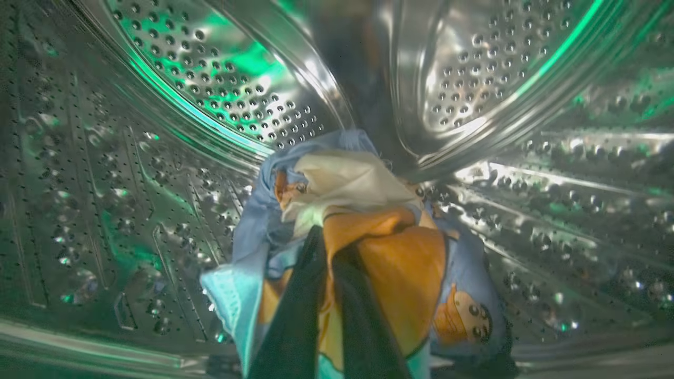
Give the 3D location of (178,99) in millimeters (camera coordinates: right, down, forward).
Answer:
(-183, -98, 294)

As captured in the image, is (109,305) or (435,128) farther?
(435,128)

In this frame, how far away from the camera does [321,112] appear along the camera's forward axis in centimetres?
31.5

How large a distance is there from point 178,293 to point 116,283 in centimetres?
4.9

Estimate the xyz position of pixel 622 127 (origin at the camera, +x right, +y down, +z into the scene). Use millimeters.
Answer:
(228, -46, 193)

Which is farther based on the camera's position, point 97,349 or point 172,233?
point 172,233

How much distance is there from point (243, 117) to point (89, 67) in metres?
0.152

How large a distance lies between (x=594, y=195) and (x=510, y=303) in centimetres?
11.3

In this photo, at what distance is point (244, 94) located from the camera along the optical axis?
30.4cm

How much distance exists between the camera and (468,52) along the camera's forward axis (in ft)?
0.805

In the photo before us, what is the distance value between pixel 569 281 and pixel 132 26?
1.478 feet

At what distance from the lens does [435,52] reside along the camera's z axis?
25.4cm

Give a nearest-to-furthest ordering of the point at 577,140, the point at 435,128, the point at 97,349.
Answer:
the point at 97,349 < the point at 577,140 < the point at 435,128

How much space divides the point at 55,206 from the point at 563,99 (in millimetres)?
452

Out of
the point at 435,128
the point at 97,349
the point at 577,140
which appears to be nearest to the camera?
the point at 97,349

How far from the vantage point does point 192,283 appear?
0.795 feet

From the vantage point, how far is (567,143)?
230 millimetres

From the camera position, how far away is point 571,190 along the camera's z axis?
219mm

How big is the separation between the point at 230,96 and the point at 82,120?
0.463ft

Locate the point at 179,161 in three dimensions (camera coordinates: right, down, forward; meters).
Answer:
(-0.180, -0.026, 0.294)

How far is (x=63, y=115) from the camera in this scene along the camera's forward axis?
0.215 m

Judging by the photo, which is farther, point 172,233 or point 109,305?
point 172,233

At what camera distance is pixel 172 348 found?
20.6 cm
